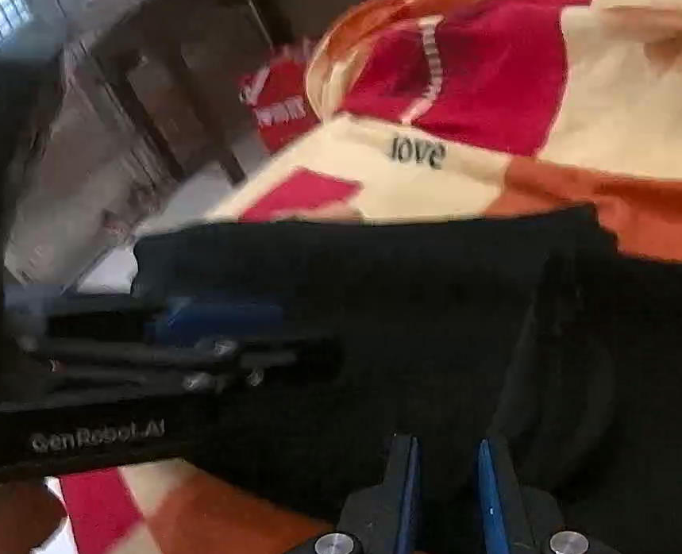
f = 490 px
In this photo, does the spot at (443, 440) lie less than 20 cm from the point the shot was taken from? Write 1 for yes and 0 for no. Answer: 1
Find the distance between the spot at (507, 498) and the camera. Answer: Approximately 0.08 m.
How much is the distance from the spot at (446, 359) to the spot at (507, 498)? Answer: Approximately 0.09 m.
